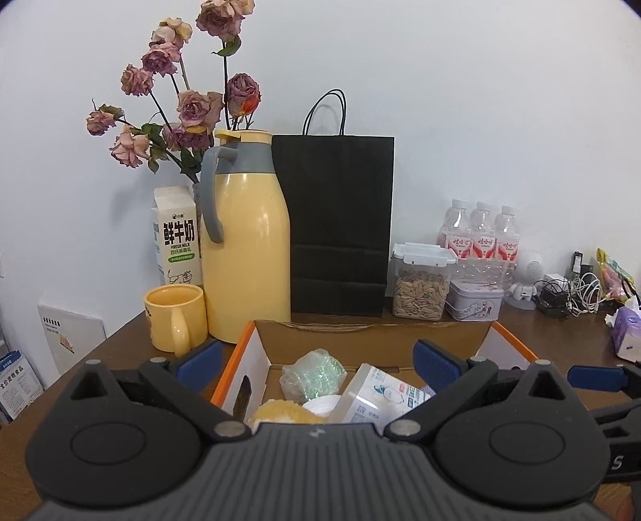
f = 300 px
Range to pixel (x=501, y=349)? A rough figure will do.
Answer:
It's about 32 cm away.
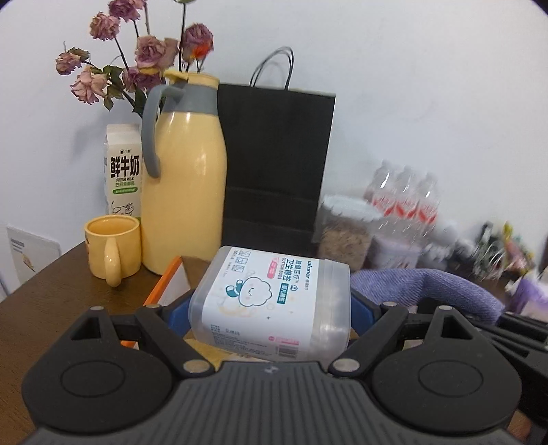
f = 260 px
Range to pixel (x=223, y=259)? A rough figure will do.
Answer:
It's about 13 cm away.
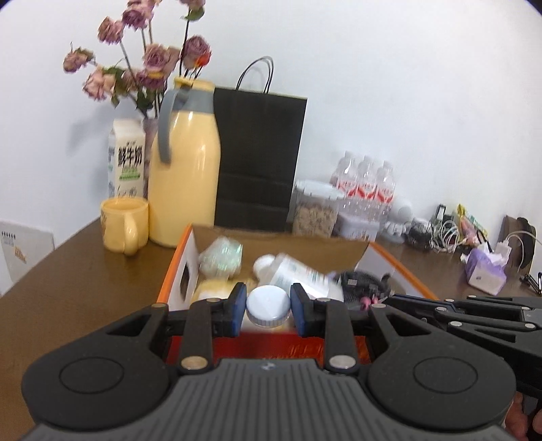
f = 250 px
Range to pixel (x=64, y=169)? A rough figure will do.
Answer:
It's about 61 cm away.
